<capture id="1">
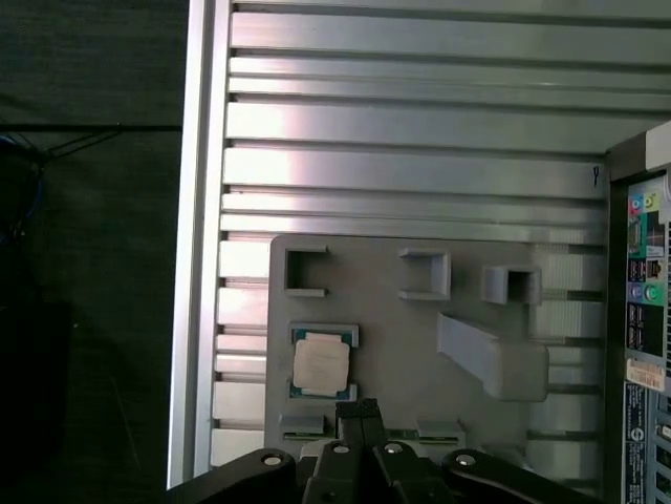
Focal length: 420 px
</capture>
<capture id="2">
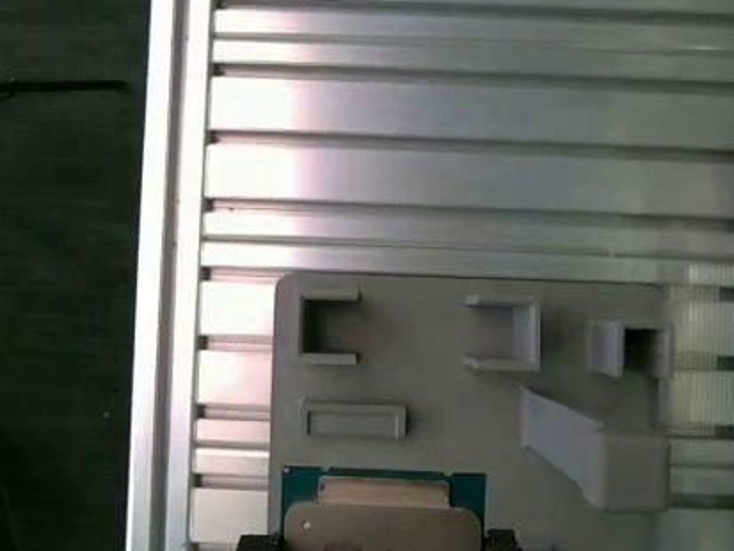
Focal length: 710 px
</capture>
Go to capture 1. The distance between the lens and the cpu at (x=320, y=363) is 13 in.
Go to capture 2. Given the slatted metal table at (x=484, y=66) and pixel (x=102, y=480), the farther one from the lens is pixel (x=102, y=480).
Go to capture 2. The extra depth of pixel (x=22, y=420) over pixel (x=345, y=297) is 34 in.
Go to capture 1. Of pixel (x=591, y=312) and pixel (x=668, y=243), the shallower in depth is pixel (x=668, y=243).
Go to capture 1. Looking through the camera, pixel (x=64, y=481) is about 46 in away.
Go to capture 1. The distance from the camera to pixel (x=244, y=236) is 14 in.
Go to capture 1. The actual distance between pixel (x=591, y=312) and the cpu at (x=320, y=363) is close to 9 in.
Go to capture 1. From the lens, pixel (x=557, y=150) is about 14 in away.
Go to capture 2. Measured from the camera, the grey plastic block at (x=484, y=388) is 16 in away.
